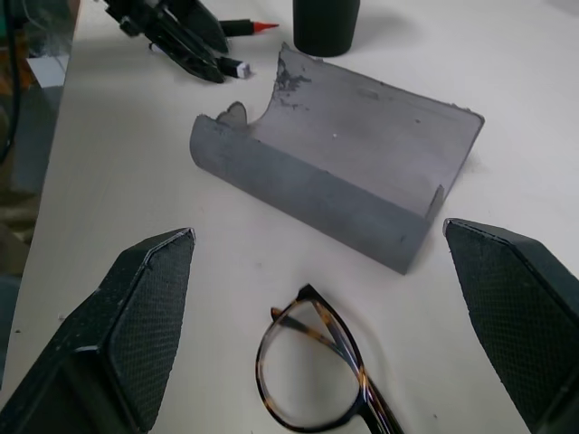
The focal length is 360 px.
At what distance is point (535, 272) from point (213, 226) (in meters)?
0.17

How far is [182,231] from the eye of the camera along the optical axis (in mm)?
94

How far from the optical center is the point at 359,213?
0.19 m

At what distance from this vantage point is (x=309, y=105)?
261 mm

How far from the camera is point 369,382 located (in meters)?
0.15

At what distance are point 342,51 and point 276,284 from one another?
0.868 ft

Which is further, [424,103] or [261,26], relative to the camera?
[261,26]

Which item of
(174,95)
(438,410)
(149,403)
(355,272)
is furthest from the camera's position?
(174,95)

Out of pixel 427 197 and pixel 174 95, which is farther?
pixel 174 95

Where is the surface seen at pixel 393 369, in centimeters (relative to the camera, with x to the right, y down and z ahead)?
(4.7, 6.7, 15.5)

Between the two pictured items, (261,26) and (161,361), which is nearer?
(161,361)

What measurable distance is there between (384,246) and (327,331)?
54mm

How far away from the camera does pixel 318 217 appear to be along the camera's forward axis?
0.20 m

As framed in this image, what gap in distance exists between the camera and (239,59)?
34.0 cm

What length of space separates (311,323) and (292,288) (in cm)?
2.1

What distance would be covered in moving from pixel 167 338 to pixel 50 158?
0.756 ft

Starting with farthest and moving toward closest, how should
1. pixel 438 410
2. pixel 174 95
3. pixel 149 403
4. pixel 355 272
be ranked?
pixel 174 95 → pixel 355 272 → pixel 438 410 → pixel 149 403

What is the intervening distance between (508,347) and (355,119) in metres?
0.20

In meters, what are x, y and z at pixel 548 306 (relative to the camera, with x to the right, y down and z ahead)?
(0.047, 0.016, 0.062)

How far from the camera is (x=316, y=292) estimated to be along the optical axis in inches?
7.03

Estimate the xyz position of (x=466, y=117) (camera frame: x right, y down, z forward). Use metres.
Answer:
(0.107, -0.058, 0.209)

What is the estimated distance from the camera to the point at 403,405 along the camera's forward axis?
14.5 cm

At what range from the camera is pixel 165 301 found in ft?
0.25
